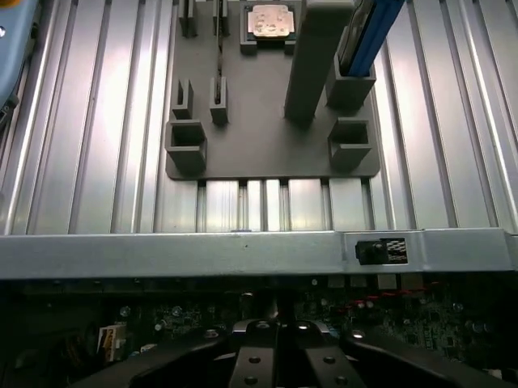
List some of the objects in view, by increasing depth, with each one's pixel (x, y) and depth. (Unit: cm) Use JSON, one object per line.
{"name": "blue plastic part", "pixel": [384, 12], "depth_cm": 23.4}
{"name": "metal CPU chip", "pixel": [265, 21], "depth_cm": 34.6}

